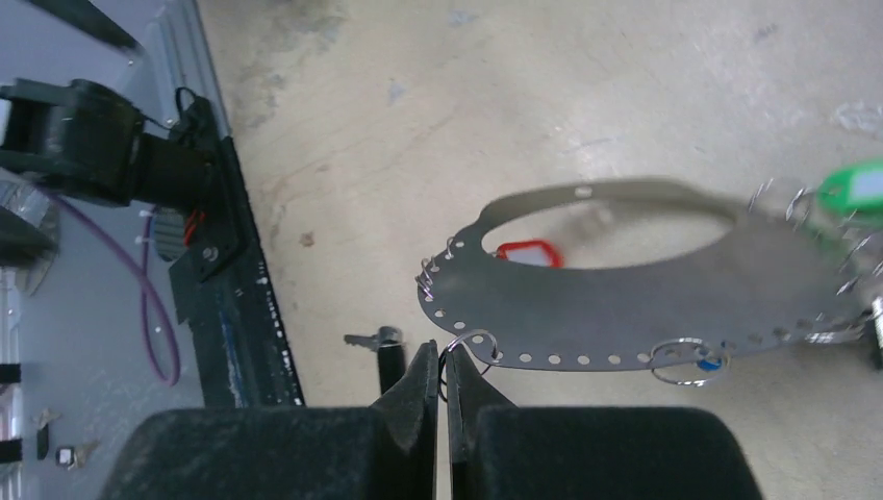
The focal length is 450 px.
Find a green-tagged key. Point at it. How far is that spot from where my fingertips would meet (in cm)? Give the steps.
Where the fingertips would meet: pixel (444, 336), depth ≈ 14.8 cm
Green-tagged key: pixel (851, 190), depth ≈ 18.5 cm
Forward = object depth − fingertip depth = 18.5 − 14.8 = 3.7 cm
Right of the fingertips ≈ 16.8 cm
Down from the fingertips ≈ -5.3 cm
Total distance = √(forward² + right² + down²) = √(3.7² + 16.8² + (-5.3)²) = 18.0 cm
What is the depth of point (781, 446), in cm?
19.3
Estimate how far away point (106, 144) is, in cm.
34.5
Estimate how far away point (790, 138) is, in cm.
20.8
